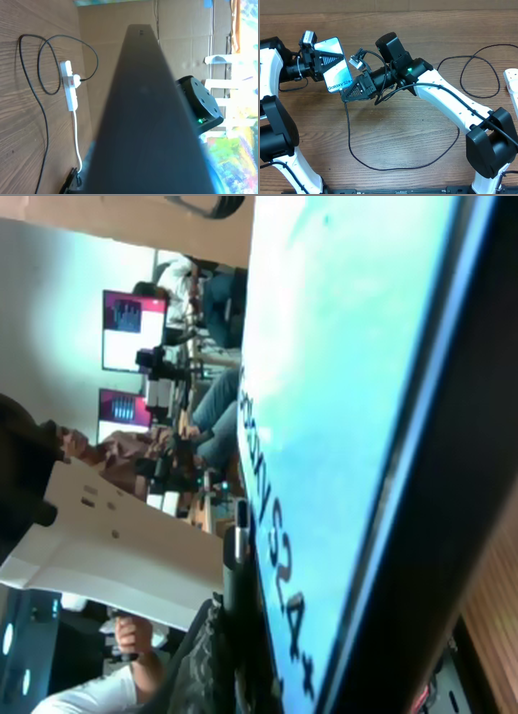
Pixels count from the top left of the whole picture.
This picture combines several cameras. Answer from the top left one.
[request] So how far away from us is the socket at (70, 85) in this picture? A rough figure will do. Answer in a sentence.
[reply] I'd say 0.67 m.
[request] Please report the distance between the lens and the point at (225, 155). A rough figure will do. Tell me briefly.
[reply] About 1.15 m from the camera.
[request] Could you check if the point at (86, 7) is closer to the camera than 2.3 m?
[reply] Yes
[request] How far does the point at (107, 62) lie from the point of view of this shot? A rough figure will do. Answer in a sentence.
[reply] That's 1.02 m.
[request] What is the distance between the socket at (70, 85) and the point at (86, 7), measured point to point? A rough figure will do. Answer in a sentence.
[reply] I get 0.54 m.
